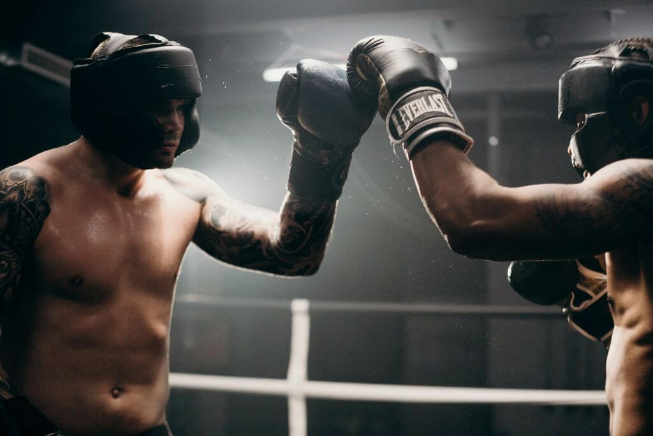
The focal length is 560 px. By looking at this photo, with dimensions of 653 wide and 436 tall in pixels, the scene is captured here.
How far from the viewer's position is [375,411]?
4223 millimetres

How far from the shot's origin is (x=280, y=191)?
2.53 m

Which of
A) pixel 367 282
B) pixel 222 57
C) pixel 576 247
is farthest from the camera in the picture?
pixel 367 282

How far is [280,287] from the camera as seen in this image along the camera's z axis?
16.6ft

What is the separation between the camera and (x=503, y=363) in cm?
379

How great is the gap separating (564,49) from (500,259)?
1279 mm

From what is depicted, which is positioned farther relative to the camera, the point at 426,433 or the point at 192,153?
the point at 426,433

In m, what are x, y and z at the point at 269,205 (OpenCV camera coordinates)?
(-0.26, -0.06, 2.60)

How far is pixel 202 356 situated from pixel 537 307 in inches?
112

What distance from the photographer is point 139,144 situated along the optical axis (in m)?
1.43

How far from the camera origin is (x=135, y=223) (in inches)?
60.1

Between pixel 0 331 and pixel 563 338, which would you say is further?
pixel 563 338

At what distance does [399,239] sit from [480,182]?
187 centimetres

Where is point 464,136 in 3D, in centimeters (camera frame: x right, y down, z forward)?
(27, -16, 110)

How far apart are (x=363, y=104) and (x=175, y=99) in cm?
50

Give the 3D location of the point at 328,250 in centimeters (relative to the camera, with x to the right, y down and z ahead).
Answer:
(2, 24, 421)

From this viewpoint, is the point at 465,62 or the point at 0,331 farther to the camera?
the point at 465,62

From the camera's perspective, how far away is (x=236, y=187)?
8.16 feet

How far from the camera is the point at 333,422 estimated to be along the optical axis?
14.8 feet

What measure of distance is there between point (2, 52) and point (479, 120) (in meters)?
2.21

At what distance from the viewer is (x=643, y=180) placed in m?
1.04

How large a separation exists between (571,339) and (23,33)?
3.44 m

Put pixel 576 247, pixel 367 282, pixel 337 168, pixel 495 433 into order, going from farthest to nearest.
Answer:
pixel 367 282
pixel 495 433
pixel 337 168
pixel 576 247
